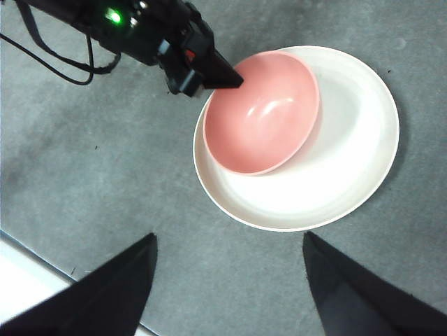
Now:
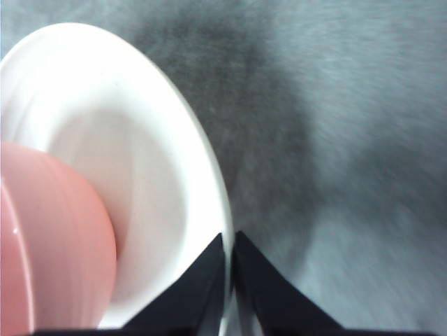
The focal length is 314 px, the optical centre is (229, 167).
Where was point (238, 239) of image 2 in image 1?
on the gripper
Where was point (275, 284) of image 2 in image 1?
on the gripper
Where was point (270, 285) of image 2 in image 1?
on the gripper
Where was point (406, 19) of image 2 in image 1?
[315, 31]
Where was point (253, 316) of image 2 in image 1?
on the gripper
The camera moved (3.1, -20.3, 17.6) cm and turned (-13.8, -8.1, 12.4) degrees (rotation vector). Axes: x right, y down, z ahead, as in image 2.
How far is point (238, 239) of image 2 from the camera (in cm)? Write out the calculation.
Match in image 1: it moves with the camera, so can't triangulate
Depth by eye ≈ 11.4 cm
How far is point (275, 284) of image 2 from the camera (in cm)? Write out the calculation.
Match in image 1: it moves with the camera, so can't triangulate
Depth by eye ≈ 8.3 cm
